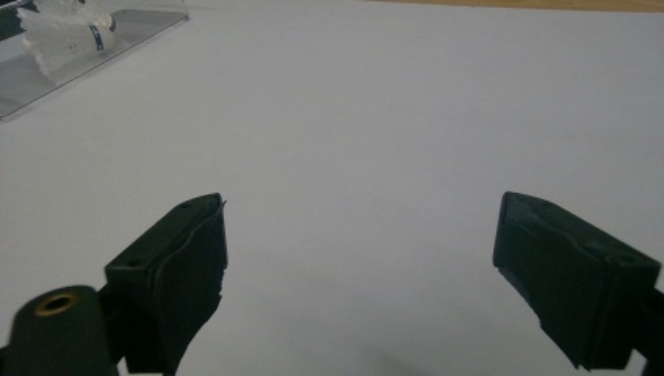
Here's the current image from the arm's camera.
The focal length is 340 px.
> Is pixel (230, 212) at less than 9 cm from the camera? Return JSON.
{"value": false}
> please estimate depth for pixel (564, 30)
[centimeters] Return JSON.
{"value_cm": 30.8}
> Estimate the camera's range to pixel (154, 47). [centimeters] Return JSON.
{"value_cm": 39.4}
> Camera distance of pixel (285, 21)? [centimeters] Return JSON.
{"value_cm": 40.4}
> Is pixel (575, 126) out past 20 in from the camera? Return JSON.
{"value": false}
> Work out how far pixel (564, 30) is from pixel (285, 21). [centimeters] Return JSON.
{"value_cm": 28.9}
